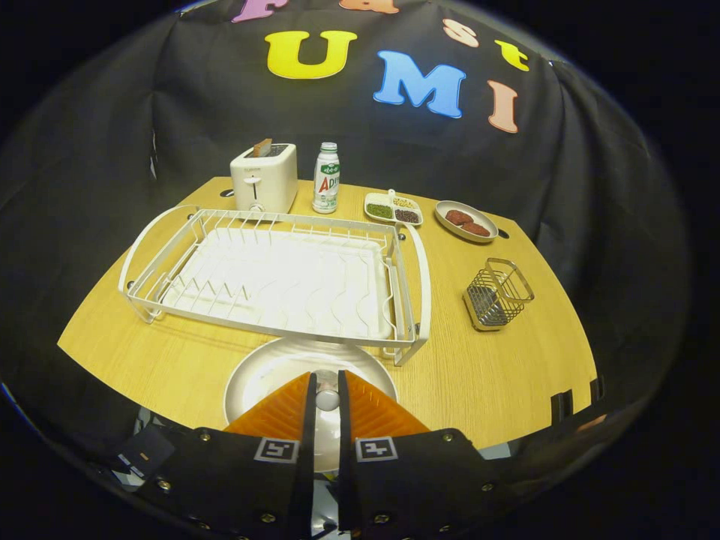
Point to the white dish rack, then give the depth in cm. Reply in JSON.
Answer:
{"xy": [283, 273], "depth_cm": 40.2}

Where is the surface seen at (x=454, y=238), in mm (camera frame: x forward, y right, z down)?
(626, 258, -99)

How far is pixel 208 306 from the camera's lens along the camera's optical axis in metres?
0.32

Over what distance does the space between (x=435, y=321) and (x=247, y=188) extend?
0.47m

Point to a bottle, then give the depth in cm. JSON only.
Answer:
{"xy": [326, 178], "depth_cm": 50.4}

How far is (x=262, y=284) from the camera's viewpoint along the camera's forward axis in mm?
374

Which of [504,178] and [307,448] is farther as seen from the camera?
[504,178]

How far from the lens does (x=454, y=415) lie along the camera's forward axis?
9.68 inches

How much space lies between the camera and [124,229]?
0.60 meters

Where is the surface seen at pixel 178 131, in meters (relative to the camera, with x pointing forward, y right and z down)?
(0.599, -0.668, -0.637)

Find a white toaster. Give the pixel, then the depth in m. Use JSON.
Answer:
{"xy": [264, 176], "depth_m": 0.442}

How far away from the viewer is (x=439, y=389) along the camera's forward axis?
278 mm

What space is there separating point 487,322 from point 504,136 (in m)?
0.92

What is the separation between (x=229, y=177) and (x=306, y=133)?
0.33 meters

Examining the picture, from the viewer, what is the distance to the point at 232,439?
0.06 m

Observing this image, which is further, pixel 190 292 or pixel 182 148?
pixel 182 148

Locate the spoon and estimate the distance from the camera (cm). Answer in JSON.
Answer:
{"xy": [326, 399], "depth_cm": 10.7}

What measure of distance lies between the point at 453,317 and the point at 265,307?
0.30m

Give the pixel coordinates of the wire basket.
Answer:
(496, 294)

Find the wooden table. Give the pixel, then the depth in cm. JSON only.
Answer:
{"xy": [161, 361], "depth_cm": 22.9}

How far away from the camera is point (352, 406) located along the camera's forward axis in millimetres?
97

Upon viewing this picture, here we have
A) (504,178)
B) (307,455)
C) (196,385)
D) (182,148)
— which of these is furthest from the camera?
(504,178)

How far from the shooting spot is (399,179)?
89.7 cm
